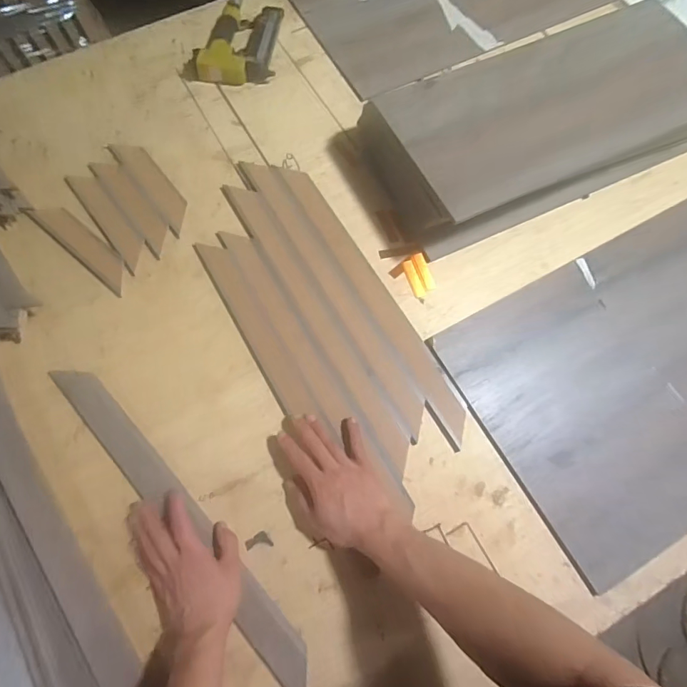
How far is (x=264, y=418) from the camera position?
1.945 ft

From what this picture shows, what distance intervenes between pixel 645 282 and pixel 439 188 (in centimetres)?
38.3

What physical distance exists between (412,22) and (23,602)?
1.153 metres

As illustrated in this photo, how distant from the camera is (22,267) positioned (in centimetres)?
60.4

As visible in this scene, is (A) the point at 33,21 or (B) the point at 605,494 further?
(A) the point at 33,21

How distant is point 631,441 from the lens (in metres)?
0.654

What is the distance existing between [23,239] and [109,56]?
1.386 ft

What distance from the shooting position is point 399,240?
2.314 ft

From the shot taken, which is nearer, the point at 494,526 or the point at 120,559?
the point at 120,559

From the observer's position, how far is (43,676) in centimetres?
45.9

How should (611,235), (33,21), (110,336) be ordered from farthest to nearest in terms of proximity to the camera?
(33,21)
(611,235)
(110,336)

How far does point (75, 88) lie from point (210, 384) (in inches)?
25.20

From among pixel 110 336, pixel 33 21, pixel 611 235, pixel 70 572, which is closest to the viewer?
pixel 70 572

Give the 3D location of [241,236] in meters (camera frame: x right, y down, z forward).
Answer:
(-0.170, -0.174, 0.677)

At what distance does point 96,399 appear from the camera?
57.4 cm

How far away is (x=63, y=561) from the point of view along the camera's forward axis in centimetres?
50.5

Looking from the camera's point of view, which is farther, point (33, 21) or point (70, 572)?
point (33, 21)

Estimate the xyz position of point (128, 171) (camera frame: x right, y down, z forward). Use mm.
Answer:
(-371, -295, 690)

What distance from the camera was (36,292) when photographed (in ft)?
1.942

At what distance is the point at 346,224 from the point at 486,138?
0.265m

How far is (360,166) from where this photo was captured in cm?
74.4

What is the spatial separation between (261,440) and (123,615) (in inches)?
10.19

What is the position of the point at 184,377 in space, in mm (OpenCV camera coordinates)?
(-233, 48, 602)
